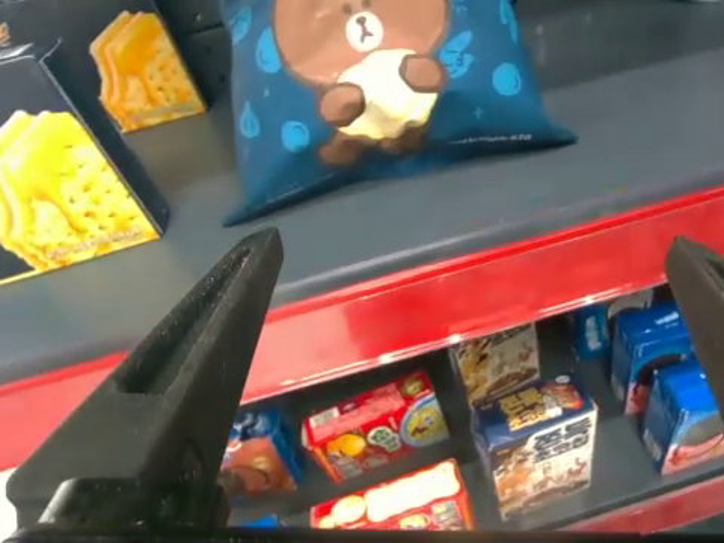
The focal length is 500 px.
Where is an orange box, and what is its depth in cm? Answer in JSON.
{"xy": [385, 423], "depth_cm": 56.7}
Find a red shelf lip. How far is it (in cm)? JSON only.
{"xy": [398, 315], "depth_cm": 24.6}
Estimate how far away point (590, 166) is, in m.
0.273
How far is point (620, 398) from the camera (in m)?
0.606
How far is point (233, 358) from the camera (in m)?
0.095
